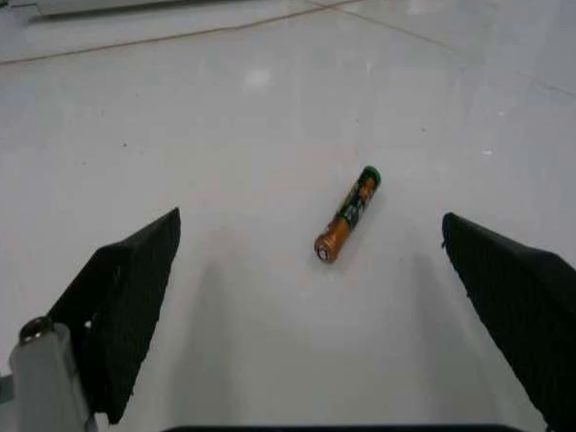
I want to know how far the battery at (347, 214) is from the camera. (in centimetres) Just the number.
12.9
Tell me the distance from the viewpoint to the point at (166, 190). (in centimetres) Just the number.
15.8
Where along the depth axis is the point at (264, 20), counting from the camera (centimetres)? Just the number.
27.3
